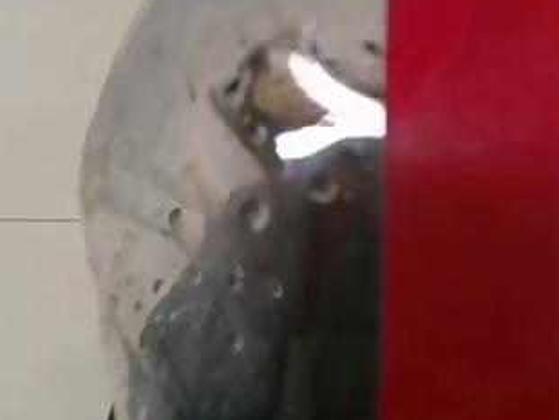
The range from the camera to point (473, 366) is 0.075 meters.
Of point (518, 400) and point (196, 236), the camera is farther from point (196, 236).
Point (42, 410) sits 0.157 meters from the camera.
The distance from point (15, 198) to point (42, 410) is 0.072 meters.
